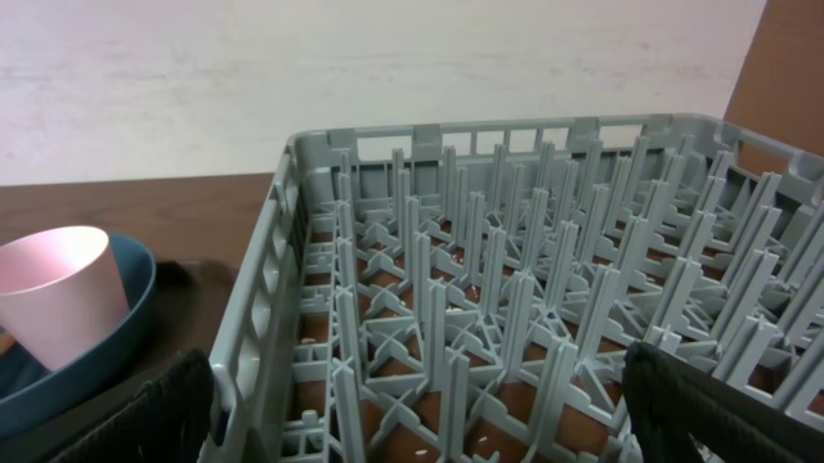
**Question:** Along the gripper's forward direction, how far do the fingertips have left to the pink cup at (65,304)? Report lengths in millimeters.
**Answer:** 138 millimeters along the approach axis.

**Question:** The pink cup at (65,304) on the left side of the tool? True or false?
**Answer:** true

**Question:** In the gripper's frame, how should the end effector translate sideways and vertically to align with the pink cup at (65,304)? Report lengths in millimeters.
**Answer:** The gripper should go 211 millimeters left and 76 millimeters down.

